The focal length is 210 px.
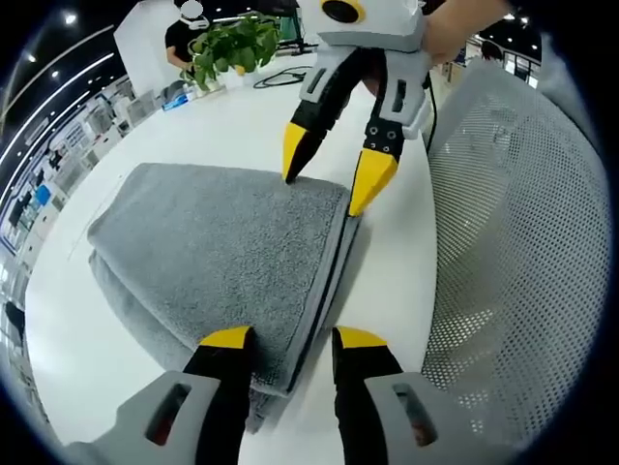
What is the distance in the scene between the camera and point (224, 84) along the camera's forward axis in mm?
618

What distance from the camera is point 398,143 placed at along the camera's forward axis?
0.365 ft

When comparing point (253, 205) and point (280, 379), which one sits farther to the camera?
point (253, 205)

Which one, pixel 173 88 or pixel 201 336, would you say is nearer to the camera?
pixel 201 336

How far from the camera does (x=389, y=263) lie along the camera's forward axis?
0.15 meters

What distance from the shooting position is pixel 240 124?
1.088ft

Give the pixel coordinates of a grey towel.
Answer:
(213, 242)

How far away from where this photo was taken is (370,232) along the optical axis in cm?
16.4

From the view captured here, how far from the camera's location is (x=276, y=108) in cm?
35.8

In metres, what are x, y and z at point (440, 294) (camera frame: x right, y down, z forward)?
(0.106, 0.045, 0.125)

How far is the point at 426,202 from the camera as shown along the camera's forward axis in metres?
0.17

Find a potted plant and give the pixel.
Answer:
(232,48)

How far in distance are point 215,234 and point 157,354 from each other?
0.12m

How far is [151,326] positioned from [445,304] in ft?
0.76

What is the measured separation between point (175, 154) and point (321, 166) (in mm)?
284

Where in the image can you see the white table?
(397, 281)

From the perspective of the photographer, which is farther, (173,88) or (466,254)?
(173,88)

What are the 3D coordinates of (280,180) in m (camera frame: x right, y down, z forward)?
(-0.020, -0.050, 0.183)

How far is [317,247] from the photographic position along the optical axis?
0.463 ft

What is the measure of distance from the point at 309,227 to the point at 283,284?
47 millimetres
